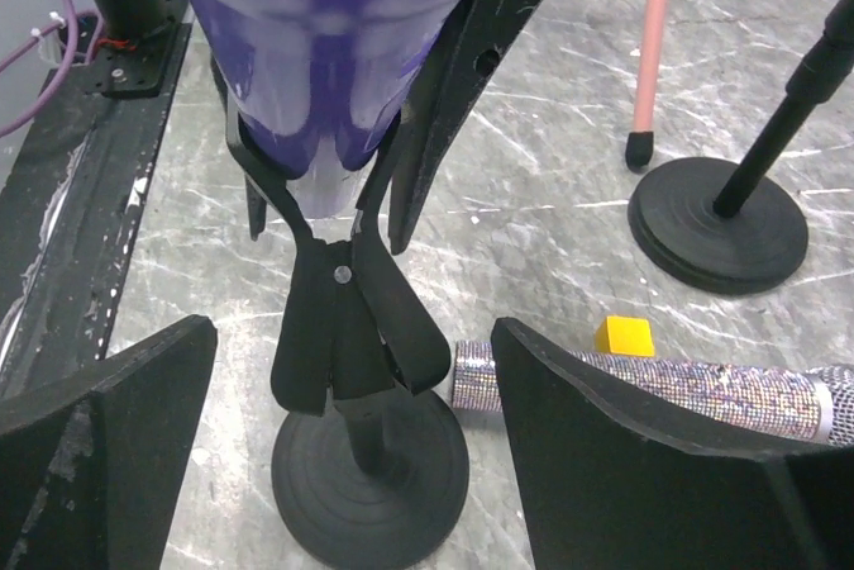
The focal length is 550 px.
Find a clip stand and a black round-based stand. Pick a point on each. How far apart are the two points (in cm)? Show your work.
Clip stand: at (370, 461), depth ≈ 29.5 cm
Black round-based stand: at (370, 518), depth ≈ 29.0 cm
Offset in the image plane ≈ 2.9 cm
Depth offset = 29.5 - 29.0 = 0.5 cm
Distance = √(offset in the image plane² + depth offset²) = √(2.9² + 0.5²) = 2.9 cm
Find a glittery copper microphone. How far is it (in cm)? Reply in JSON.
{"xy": [824, 404], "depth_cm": 27.6}
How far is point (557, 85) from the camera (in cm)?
49.1
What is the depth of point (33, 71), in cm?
53.4
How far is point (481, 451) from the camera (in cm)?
31.3
